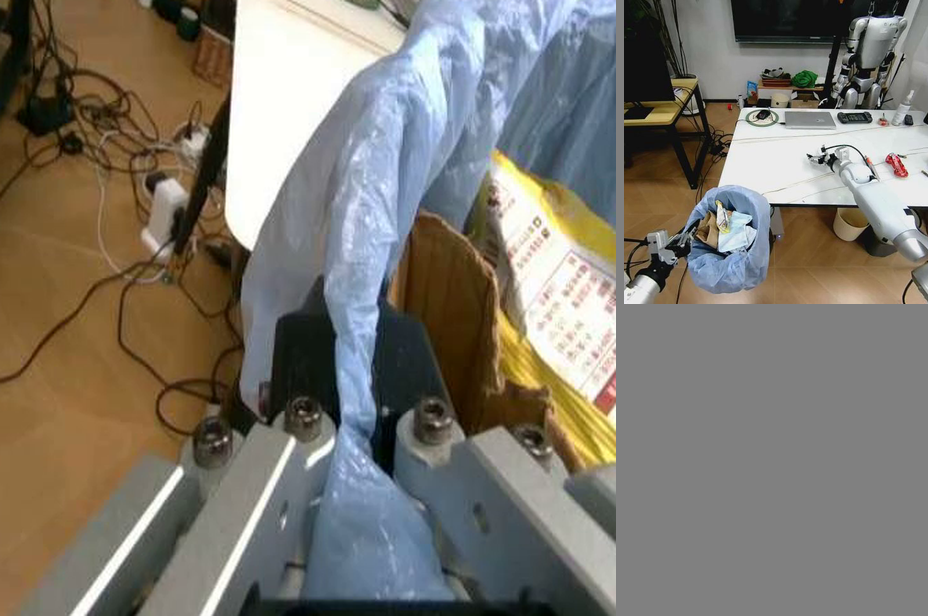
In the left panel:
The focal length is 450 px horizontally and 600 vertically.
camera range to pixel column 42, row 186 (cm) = 130.4
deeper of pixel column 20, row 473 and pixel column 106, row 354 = pixel column 106, row 354
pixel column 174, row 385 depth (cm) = 114.8
